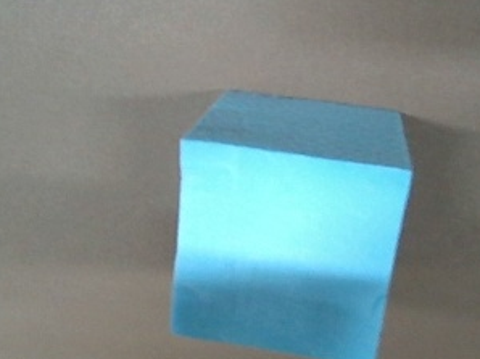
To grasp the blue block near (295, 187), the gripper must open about 5 centimetres.
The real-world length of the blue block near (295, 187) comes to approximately 8 centimetres.
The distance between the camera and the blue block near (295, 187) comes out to 15 centimetres.
